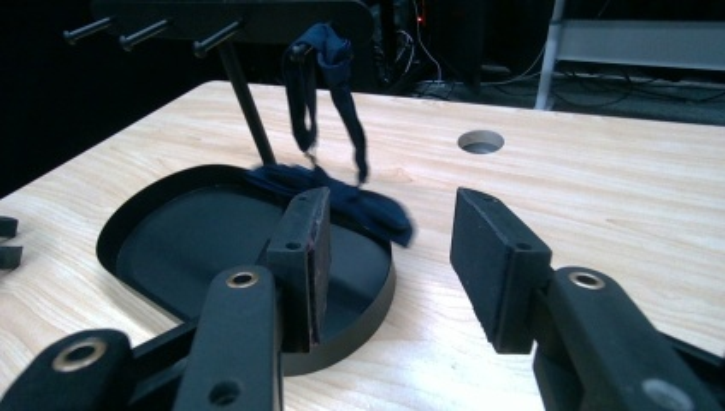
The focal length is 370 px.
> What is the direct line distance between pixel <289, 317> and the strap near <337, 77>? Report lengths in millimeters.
149
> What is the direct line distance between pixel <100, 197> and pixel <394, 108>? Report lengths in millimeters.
389
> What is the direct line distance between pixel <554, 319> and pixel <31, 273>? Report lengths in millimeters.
476
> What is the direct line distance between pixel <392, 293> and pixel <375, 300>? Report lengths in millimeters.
33
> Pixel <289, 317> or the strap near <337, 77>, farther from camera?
strap near <337, 77>
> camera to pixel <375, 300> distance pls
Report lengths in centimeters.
24
